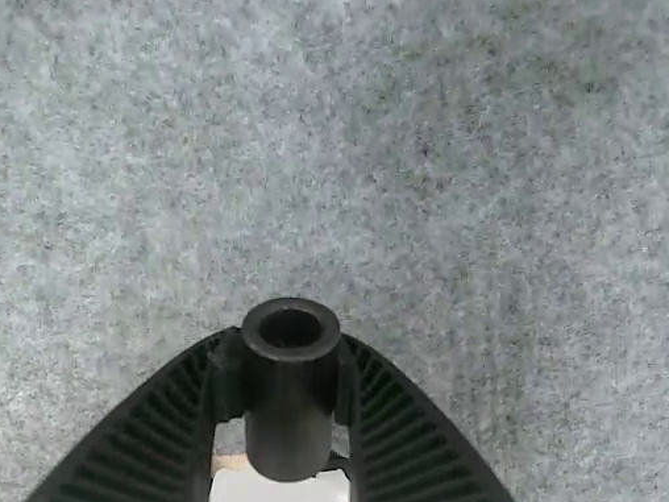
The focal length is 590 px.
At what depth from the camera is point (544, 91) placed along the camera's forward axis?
0.200 metres

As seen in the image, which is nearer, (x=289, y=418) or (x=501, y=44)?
(x=289, y=418)

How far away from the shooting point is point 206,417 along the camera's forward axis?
4.17 inches

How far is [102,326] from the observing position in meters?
0.210

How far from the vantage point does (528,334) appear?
218 millimetres

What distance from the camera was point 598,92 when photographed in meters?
0.201

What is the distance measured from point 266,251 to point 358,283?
35 millimetres

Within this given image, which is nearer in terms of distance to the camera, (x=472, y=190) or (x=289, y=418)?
(x=289, y=418)

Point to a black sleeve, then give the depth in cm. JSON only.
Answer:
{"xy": [289, 378], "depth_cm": 11.6}

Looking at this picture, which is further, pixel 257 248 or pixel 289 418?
pixel 257 248

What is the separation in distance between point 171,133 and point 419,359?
11.8cm

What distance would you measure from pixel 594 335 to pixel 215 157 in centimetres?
15.0

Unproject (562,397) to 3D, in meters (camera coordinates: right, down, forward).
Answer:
(0.085, 0.055, 0.224)

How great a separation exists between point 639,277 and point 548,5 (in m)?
0.099

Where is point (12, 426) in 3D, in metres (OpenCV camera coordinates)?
(-0.118, 0.064, 0.217)

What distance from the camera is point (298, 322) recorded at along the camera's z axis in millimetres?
130

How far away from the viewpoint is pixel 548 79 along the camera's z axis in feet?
0.653

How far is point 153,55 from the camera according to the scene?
192mm
